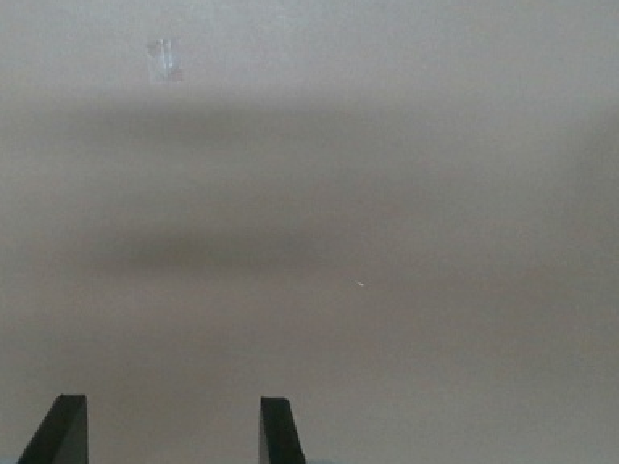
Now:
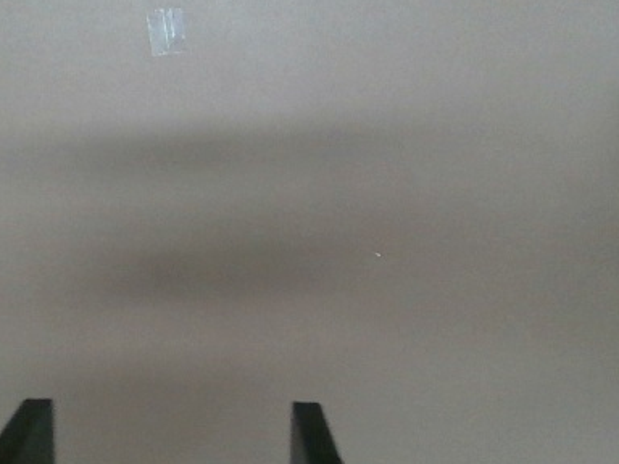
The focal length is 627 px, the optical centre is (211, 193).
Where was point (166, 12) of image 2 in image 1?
[165, 42]
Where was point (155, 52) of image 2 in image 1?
[153, 80]
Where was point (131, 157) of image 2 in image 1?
[126, 179]
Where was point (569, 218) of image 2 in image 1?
[545, 255]
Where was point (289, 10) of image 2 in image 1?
[285, 45]
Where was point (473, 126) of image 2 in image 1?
[457, 164]
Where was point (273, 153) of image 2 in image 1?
[263, 182]
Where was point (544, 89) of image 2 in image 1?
[527, 132]
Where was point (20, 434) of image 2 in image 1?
on the gripper
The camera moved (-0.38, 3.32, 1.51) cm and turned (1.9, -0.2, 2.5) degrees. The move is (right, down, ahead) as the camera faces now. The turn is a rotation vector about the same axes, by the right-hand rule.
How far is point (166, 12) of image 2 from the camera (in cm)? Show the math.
Same point in image 1: (165, 42)
Lens distortion: small
Corrected for the turn = (165, 42) rotated by (-1.9, 0.2, -2.5) degrees = (161, 66)
Shift in y = 66 - 12 = 54 px
Pixels from centre = 66 - 193 = -127 px
Depth = (focal length * move down - pixels from centre * move ahead) / shift = (627 * 3.32 - (-127) * 1.51) / 54 = (2081.64 - (-191.77)) / 54 = 2273.41 / 54 = 42.1 cm
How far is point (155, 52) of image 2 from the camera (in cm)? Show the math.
Same point in image 1: (153, 80)
Lens distortion: small
Corrected for the turn = (153, 80) rotated by (-1.9, 0.2, -2.5) degrees = (151, 104)
Shift in y = 104 - 52 = 52 px
Pixels from centre = 104 - 193 = -89 px
Depth = (focal length * move down - pixels from centre * move ahead) / shift = (627 * 3.32 - (-89) * 1.51) / 52 = (2081.64 - (-134.39)) / 52 = 2216.03 / 52 = 42.6 cm
